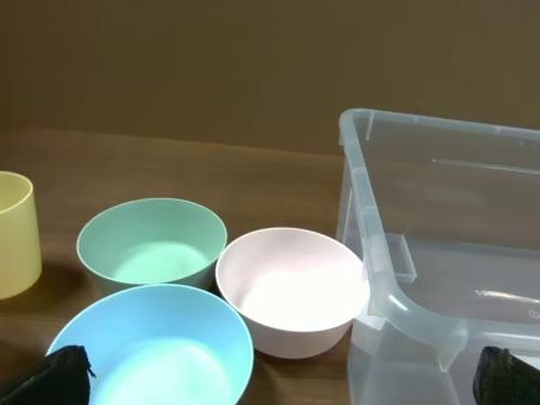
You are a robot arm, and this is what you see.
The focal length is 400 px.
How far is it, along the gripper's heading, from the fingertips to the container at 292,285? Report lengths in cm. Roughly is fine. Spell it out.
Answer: Twenty-three centimetres.
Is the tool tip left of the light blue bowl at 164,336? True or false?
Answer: False.
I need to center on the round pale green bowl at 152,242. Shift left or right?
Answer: Left.
